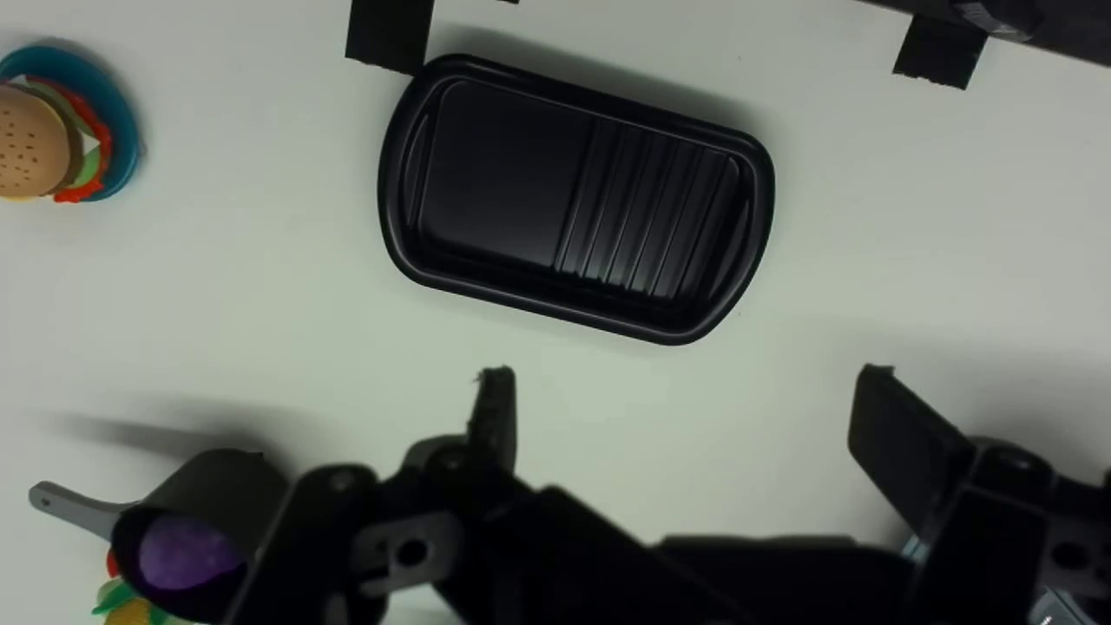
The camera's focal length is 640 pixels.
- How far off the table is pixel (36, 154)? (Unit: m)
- roughly 0.062 m
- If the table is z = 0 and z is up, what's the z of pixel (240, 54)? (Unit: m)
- roughly 0.000 m
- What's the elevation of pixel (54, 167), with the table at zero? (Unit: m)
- roughly 0.059 m
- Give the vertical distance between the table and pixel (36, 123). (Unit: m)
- roughly 0.059 m
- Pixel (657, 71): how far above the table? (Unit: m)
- roughly 0.000 m
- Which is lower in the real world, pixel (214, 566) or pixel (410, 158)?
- pixel (410, 158)
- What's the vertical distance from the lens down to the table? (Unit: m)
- roughly 0.440 m
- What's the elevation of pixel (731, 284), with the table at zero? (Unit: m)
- roughly 0.020 m
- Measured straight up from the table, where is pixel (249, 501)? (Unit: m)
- roughly 0.055 m
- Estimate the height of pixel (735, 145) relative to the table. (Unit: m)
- roughly 0.018 m
